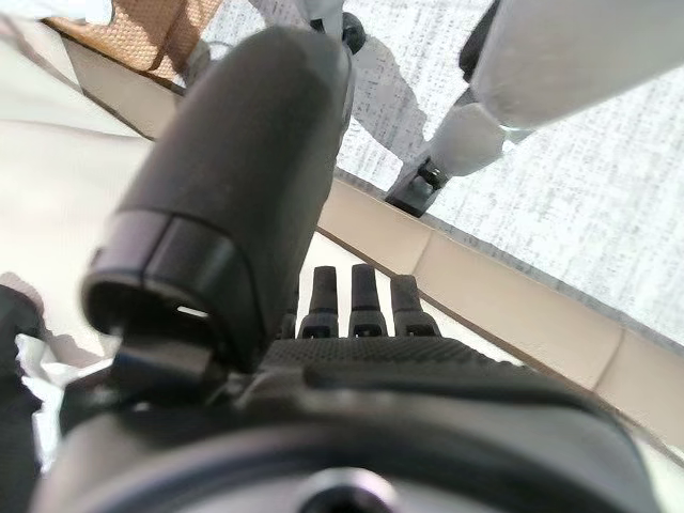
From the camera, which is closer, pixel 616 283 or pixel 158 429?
pixel 158 429

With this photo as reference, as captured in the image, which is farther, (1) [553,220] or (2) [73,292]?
(1) [553,220]

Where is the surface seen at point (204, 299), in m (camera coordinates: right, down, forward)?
(-0.018, 0.007, 0.051)

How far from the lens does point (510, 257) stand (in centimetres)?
59.7

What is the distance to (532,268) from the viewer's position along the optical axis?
0.593m

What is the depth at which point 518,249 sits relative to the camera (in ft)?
1.948

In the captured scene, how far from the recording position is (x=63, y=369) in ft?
0.729

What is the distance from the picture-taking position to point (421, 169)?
1.933 ft

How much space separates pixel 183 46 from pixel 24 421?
743 millimetres

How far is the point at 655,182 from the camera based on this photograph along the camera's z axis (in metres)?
0.540

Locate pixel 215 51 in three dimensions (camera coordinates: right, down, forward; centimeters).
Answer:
(-24.3, -48.9, 78.2)

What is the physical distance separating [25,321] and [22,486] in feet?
0.359

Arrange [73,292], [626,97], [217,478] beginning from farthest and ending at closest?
[626,97] > [73,292] > [217,478]

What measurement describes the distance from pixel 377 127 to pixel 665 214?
514mm

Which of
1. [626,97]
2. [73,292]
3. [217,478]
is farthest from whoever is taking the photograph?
[626,97]

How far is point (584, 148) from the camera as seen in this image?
55.7cm

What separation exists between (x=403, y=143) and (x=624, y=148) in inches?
14.40

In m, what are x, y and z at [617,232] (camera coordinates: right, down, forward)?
(0.523, -0.039, 0.560)

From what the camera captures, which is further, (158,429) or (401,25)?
(401,25)

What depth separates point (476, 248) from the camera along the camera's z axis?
60.9 centimetres

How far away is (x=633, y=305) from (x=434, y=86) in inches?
20.84

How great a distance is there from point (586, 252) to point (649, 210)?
11.9cm

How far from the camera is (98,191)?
0.351m
